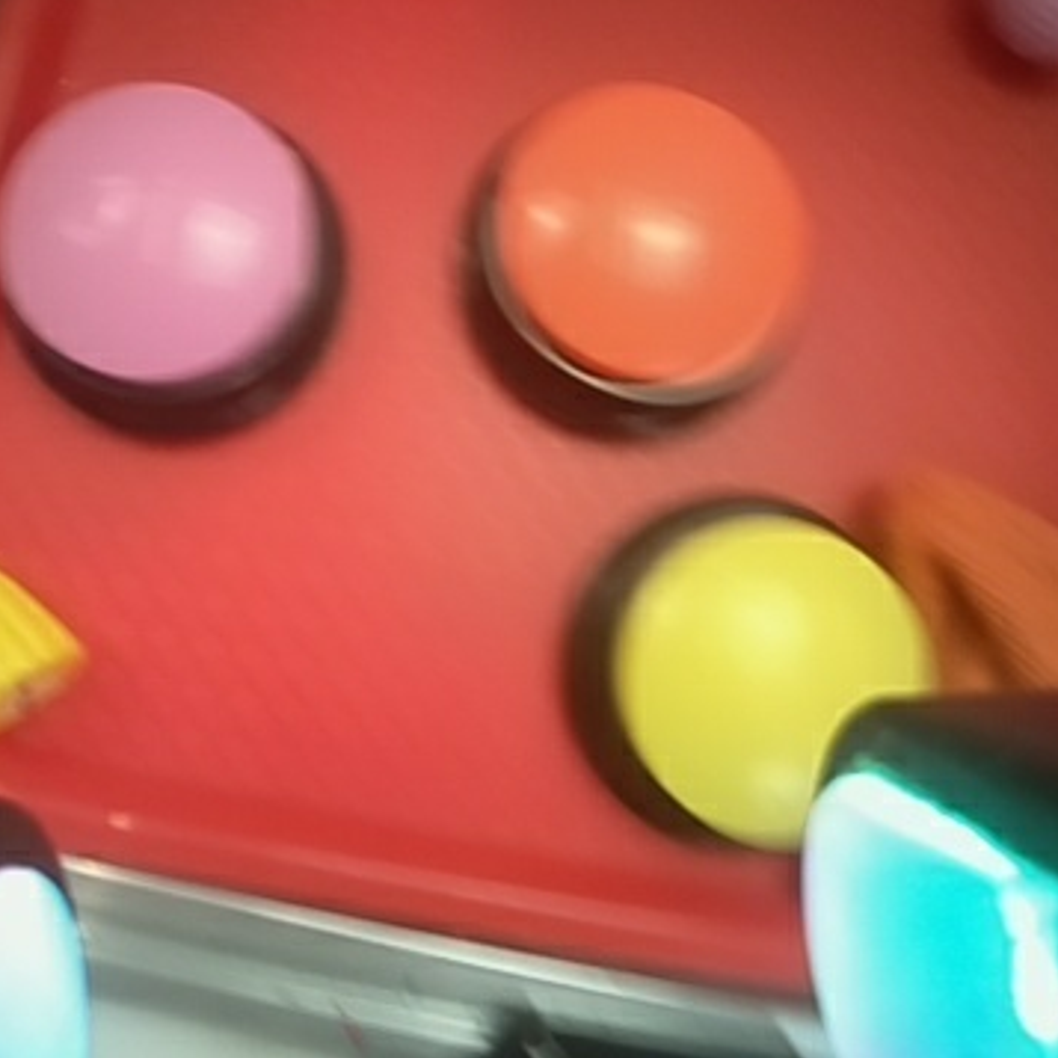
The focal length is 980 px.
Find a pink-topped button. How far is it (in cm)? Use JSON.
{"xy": [155, 238], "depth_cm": 22.1}
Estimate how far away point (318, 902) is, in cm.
23.0
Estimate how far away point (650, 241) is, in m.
0.231
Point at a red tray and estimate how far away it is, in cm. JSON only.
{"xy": [327, 644], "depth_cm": 24.7}
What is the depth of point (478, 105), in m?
0.267
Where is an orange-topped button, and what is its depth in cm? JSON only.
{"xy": [647, 238], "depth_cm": 23.1}
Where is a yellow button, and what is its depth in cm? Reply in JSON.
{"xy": [766, 671], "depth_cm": 22.2}
